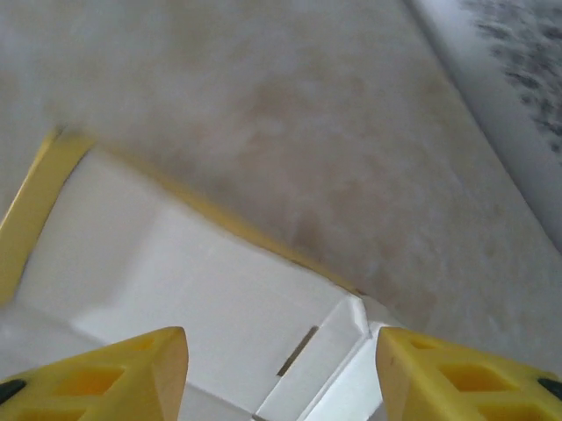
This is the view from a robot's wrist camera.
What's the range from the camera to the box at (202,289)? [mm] 274mm
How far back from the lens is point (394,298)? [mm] 322mm
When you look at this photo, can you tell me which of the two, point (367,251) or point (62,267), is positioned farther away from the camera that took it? Point (367,251)
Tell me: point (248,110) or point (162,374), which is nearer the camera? Point (162,374)
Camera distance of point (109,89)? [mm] 280mm
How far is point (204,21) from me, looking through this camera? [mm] 315mm
